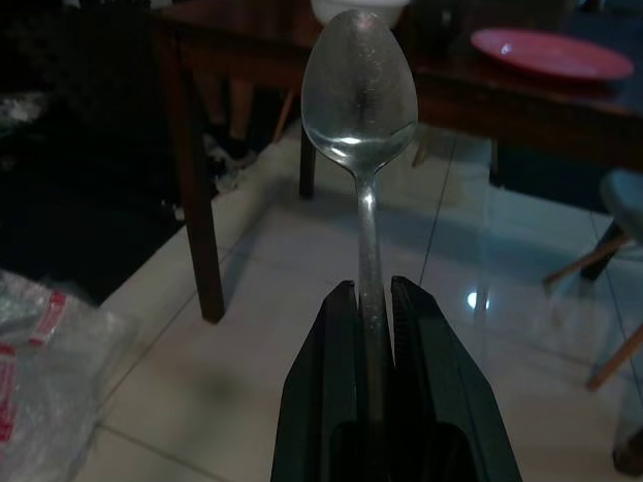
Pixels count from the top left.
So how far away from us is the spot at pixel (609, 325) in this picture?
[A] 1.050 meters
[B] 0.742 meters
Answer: [A]
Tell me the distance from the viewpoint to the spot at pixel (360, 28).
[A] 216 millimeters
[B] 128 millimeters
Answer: [B]
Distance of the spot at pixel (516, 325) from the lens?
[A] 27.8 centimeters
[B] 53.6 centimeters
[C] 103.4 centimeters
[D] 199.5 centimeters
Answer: [C]
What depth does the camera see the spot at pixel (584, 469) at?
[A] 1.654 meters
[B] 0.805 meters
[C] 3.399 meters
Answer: [B]
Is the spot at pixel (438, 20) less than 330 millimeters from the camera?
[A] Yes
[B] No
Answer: [B]
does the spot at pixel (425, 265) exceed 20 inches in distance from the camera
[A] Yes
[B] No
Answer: [A]
